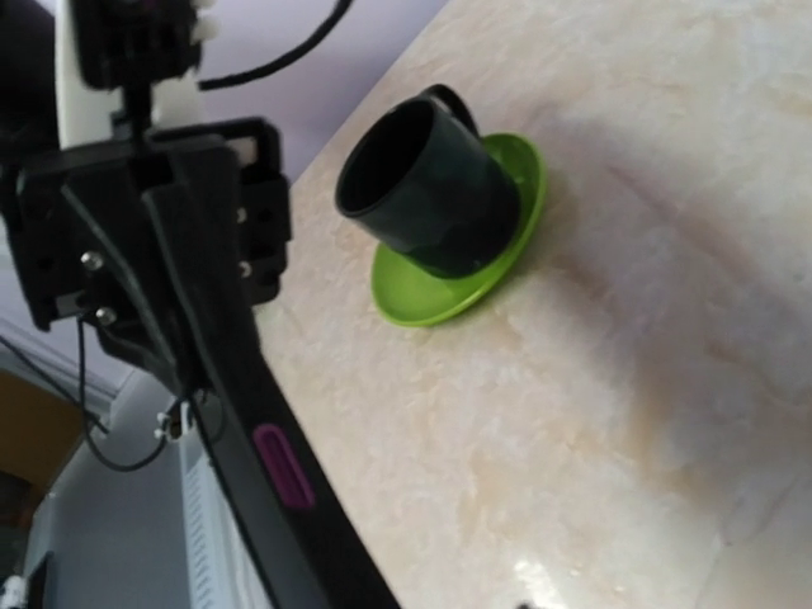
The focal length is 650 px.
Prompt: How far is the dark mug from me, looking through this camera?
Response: 348 millimeters

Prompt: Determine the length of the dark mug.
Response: 116 millimeters

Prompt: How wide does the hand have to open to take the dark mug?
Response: 82 millimeters

